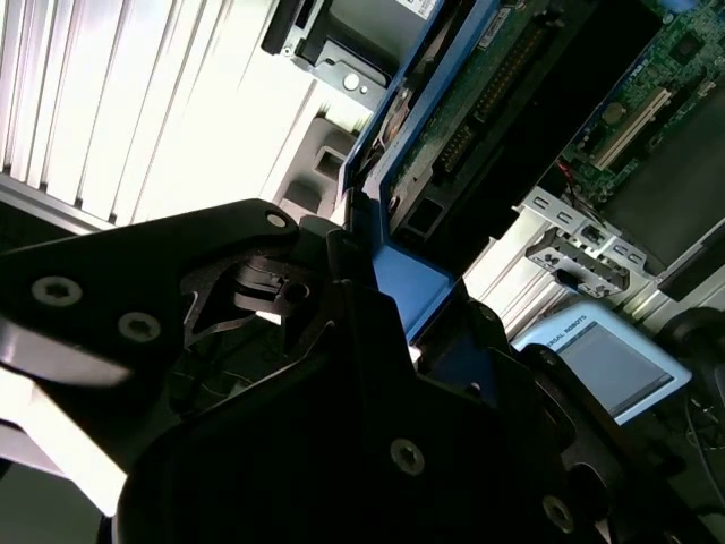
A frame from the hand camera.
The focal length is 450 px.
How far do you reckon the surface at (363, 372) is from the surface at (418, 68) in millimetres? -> 162
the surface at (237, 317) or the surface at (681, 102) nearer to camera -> surface at (237, 317)
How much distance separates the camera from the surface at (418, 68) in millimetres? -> 197
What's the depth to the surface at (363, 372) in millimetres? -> 77
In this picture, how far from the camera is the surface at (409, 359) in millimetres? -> 87
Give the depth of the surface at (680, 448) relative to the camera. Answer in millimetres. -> 1936
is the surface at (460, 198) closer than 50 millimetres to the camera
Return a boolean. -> false
